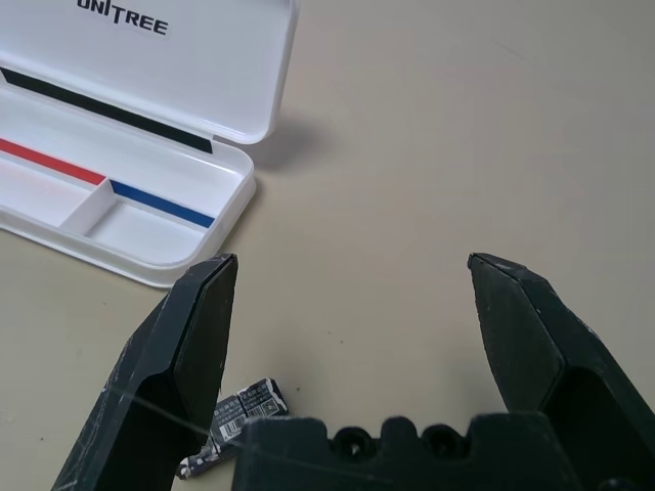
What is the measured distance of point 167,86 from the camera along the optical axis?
0.212 meters

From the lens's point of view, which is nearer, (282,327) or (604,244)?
(282,327)

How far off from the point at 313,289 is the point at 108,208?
0.109m

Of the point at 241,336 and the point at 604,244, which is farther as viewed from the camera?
the point at 604,244

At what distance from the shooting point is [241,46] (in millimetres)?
200

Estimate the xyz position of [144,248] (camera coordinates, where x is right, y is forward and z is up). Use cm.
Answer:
(-8.3, 19.0, -0.2)

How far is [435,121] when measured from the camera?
0.292 m

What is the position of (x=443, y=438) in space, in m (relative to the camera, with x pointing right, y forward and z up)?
(0.019, 0.062, -0.030)

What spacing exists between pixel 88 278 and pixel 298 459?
156 millimetres

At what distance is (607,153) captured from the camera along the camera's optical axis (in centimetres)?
30.2

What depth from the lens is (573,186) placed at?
27.0 cm

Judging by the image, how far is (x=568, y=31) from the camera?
1.456ft

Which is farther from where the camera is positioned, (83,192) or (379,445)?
(83,192)

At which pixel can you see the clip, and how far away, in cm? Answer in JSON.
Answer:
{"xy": [241, 409], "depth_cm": 14.1}

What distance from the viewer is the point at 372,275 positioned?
202 millimetres

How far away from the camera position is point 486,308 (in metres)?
0.112

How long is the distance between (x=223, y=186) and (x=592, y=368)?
0.188 m

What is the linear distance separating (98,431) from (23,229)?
0.155 metres
